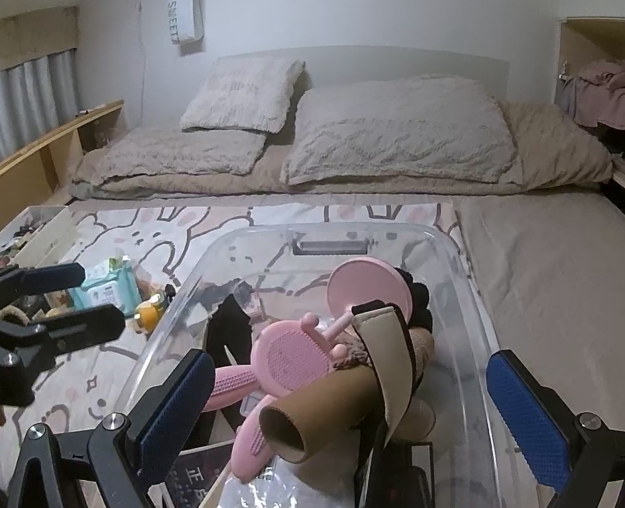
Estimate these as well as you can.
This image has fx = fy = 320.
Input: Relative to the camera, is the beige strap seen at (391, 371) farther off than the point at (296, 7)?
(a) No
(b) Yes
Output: a
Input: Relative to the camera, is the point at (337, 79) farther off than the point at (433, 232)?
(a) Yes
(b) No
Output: a
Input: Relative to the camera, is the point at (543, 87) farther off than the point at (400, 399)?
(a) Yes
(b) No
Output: a
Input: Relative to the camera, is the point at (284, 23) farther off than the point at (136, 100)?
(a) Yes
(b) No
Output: b
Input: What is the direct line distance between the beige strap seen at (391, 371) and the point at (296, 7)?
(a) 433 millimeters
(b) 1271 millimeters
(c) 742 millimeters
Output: b
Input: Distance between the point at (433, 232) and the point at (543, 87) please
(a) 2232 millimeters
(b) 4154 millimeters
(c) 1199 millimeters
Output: c
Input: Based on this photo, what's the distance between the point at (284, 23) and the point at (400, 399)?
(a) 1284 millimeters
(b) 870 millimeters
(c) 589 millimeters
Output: a
